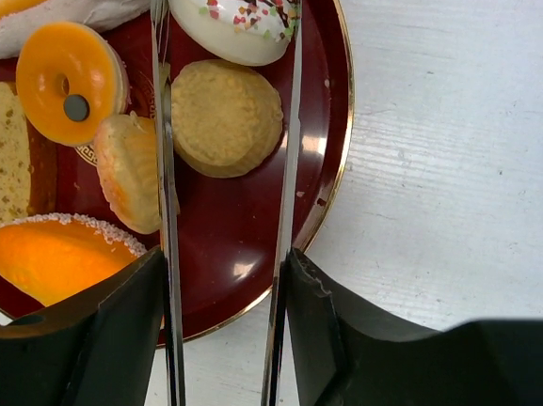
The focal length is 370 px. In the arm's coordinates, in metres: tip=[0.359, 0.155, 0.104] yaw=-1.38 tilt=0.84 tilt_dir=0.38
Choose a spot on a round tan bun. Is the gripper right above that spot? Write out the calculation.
Round tan bun: pixel (226, 117)
Going straight down, the gripper lands at: (259, 233)
Offset right in the picture ≈ -0.012 m
Offset up in the picture ≈ 0.064 m
Picture right, in the arm's axes = (cos(yaw), sin(yaw)) = (cos(-1.38), sin(-1.38)) = (0.190, -0.982)
Picture up, in the arm's axes = (-sin(yaw), cos(yaw)) = (0.982, 0.190)
Move = offset right × picture right + offset up × picture up = -0.012 × (0.190, -0.982) + 0.064 × (0.982, 0.190) = (0.061, 0.024) m
New position = tip + move = (0.359, 0.155) + (0.061, 0.024) = (0.420, 0.179) m
Length of the move = √(0.061² + 0.024²) = 0.066 m
Lined up (within 0.02 m)? 0.066 ≥ 0.02, so no
